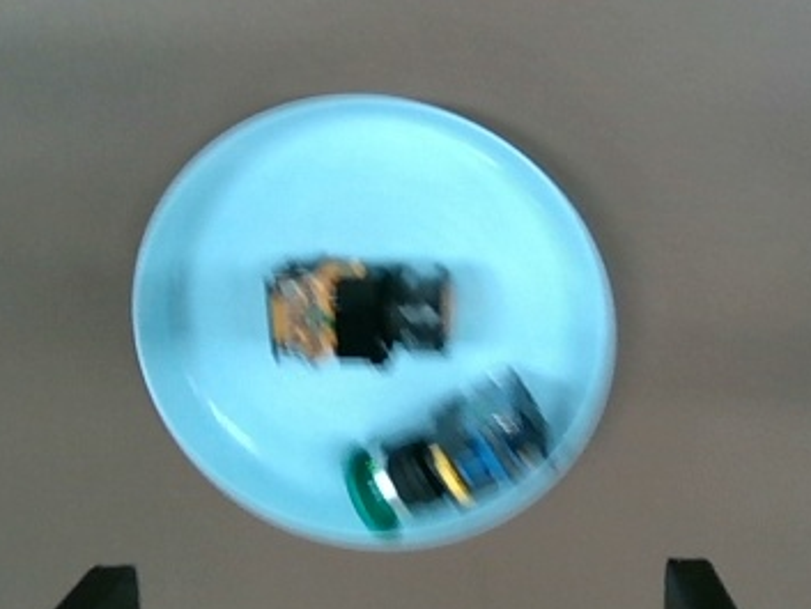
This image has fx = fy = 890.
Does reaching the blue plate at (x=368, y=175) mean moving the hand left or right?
That's left.
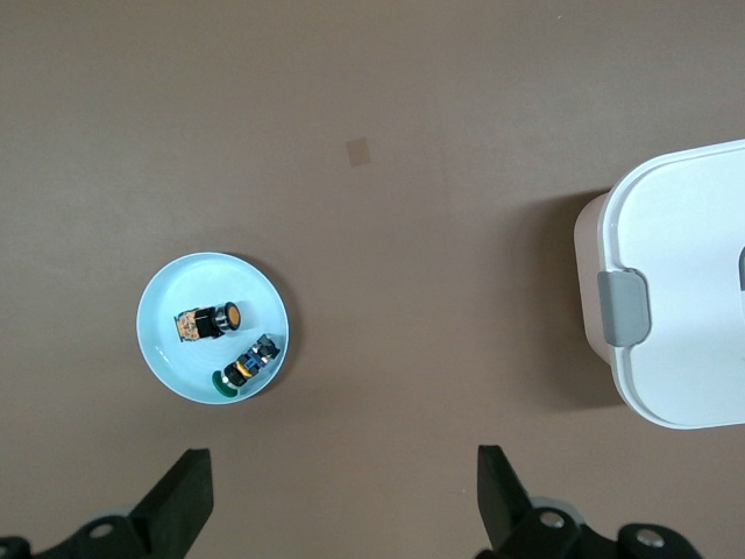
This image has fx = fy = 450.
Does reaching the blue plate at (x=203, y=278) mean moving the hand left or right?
That's left.
